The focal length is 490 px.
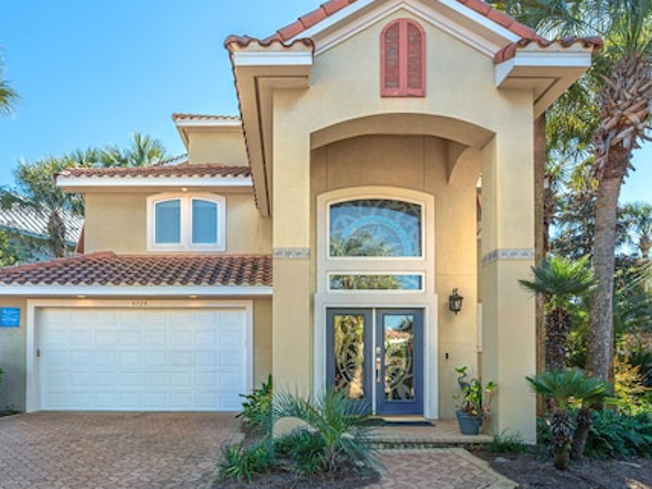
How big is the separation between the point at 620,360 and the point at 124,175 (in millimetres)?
16131

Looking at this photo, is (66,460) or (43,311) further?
(43,311)

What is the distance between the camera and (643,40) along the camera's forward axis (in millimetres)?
9923

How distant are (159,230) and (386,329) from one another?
7.32 meters

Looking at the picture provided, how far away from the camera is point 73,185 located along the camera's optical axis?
13241mm

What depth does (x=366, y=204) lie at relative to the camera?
1079cm

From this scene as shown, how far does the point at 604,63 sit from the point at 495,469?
8.10 m

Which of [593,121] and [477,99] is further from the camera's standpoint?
[593,121]

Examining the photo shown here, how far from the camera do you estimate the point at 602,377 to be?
10074 millimetres

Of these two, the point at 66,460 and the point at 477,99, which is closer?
the point at 66,460

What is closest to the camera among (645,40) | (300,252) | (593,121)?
(300,252)

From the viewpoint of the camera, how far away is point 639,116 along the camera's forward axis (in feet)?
33.2

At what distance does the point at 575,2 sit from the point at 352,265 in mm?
6555

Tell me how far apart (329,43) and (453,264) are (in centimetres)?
518

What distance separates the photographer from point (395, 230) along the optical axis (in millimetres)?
10744

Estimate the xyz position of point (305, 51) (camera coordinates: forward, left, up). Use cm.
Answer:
(731, 33, 286)

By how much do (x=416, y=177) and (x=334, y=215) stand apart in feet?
6.31

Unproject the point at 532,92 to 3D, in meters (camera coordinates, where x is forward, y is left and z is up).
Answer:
(8.37, -3.32, 2.47)

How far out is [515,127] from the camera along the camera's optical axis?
8245mm

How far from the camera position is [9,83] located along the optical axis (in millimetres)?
12939

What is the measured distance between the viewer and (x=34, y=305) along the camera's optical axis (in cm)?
1088

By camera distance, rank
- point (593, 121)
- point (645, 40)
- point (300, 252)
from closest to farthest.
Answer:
point (300, 252), point (645, 40), point (593, 121)

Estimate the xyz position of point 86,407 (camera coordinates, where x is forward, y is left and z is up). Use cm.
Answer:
(1093, 562, -381)
